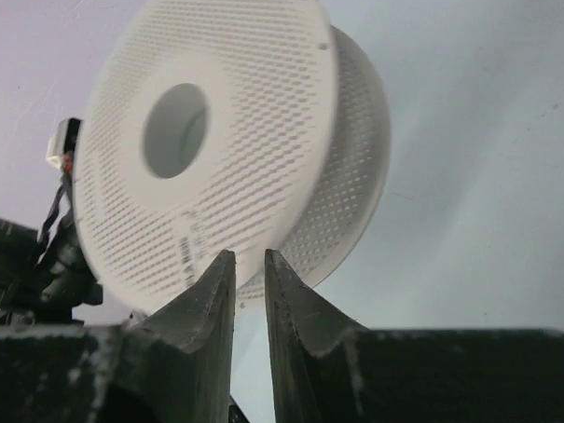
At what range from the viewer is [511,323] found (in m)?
0.32

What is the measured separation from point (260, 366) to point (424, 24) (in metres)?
0.48

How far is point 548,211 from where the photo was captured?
338 mm

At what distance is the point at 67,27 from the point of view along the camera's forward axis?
59.3 centimetres

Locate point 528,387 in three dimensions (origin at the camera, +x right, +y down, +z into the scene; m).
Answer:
(0.019, 0.014, 0.033)

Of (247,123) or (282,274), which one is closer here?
(282,274)

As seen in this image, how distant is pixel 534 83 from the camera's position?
0.39 metres

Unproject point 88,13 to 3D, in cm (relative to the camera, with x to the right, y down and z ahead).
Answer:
(-30.5, -31.2, 60.5)

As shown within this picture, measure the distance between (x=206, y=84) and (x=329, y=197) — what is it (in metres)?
0.09

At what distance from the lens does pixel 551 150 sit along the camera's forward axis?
14.01 inches

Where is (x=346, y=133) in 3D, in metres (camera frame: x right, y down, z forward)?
(0.027, -0.034, 0.177)

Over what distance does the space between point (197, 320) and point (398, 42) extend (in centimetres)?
56.2

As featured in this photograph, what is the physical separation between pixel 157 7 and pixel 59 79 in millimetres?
464

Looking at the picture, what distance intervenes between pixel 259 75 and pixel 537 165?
288 millimetres

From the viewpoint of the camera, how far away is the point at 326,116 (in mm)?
163

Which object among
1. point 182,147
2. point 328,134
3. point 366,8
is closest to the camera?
point 328,134

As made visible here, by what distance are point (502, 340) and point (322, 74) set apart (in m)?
0.15

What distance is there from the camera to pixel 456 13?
0.50 m

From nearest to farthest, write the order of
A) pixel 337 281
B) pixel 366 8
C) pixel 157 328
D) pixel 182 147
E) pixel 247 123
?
pixel 157 328 < pixel 247 123 < pixel 182 147 < pixel 337 281 < pixel 366 8

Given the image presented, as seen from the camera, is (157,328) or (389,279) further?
(389,279)

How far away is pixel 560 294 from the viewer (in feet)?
1.01

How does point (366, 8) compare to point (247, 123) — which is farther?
point (366, 8)

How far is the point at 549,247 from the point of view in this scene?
32.7 centimetres
